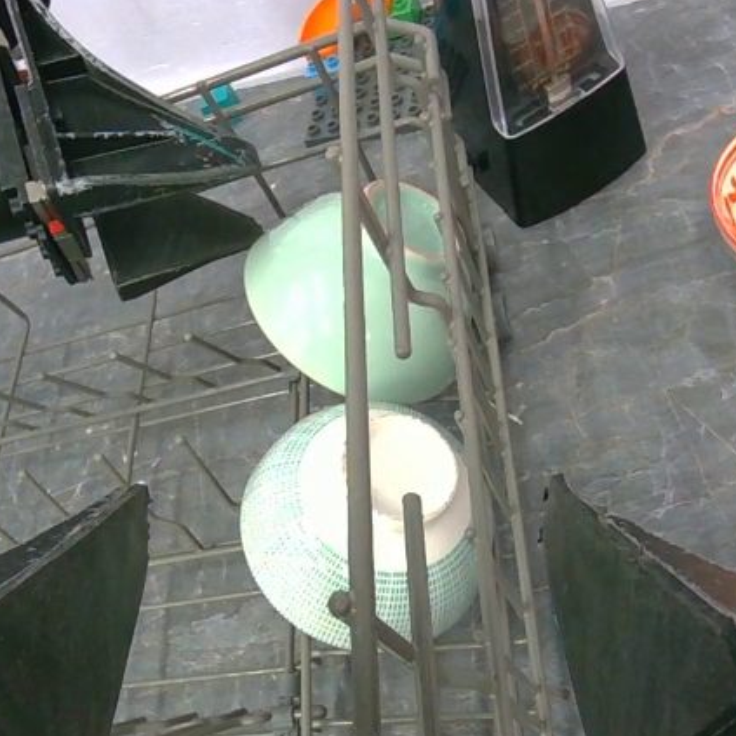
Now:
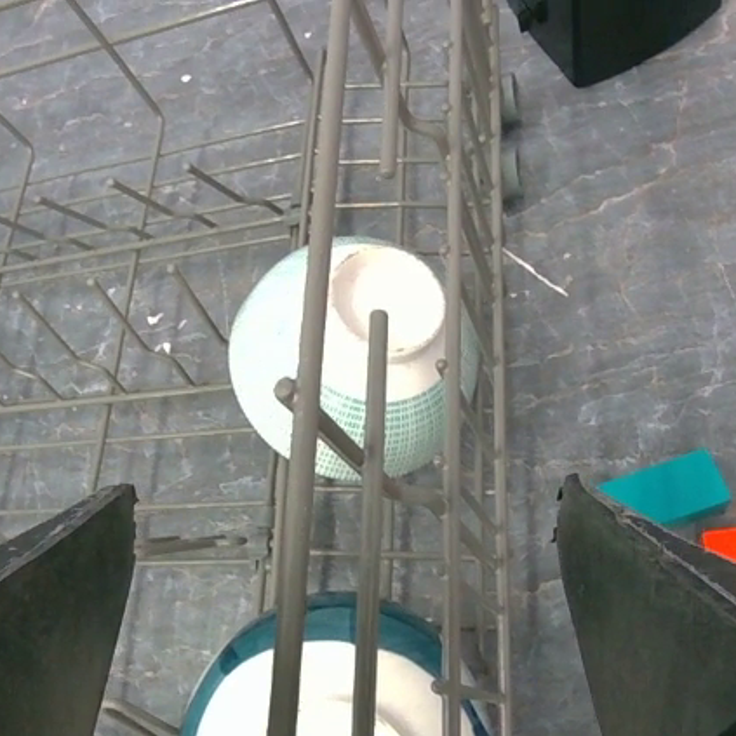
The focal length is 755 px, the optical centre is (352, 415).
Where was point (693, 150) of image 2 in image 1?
[630, 282]
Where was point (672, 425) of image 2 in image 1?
hidden
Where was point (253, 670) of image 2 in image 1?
out of view
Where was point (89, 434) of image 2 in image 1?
hidden
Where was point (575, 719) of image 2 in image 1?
out of view
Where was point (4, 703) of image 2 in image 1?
on the gripper
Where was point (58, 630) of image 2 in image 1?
on the gripper
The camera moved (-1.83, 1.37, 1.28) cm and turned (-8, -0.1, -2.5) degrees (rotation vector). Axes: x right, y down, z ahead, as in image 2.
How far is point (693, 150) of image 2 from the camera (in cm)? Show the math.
Same point in image 1: (630, 282)
Lens distortion: small
Corrected for the turn = (630, 282) rotated by (8, 0.1, 2.5) degrees = (649, 183)
Parallax in x = 649 - 693 = -44 px
Pixels from centre = 649 - 352 = 297 px
Depth = (focal length × move right - pixels from centre × move ahead) / parallax = (755 × (-1.83) - 297 × 1.28) / (-44) = (-1381.65 - 380.16) / (-44) = -1761.81 / (-44) = 40.0 cm
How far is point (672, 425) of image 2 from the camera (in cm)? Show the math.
Same point in image 1: hidden, so can't triangulate
Depth by eye ≈ 35.0 cm
